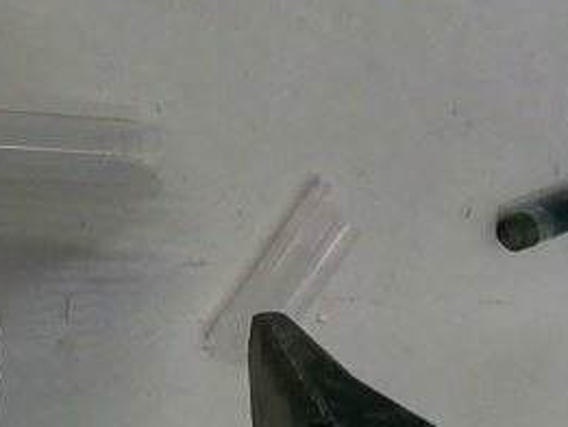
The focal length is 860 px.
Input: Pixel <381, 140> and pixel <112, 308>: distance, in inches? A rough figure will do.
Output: 3 in
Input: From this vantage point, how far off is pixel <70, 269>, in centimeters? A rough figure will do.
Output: 17 cm
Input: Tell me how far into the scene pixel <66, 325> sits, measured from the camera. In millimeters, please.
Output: 169 mm
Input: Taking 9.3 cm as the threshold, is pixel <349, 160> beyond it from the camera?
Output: yes
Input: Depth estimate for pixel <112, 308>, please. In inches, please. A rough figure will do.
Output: 7 in
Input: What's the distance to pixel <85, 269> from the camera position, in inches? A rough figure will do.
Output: 7 in
